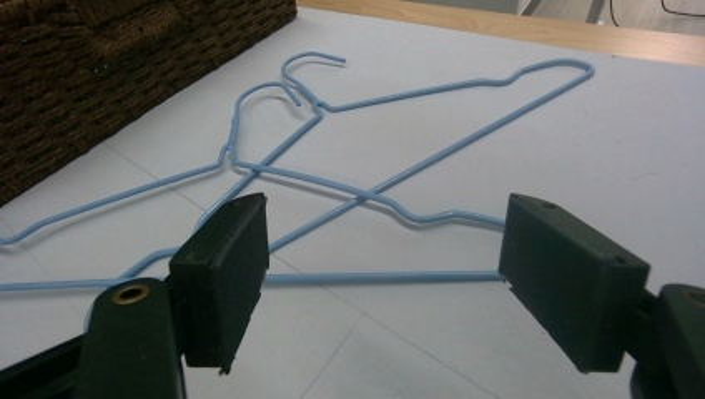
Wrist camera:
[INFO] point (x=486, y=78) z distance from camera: 306 millimetres.
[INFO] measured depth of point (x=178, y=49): 348 millimetres.
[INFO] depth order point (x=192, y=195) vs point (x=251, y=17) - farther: Point (x=251, y=17).
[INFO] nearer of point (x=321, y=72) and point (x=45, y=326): Point (x=45, y=326).
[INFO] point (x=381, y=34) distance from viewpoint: 386 millimetres.
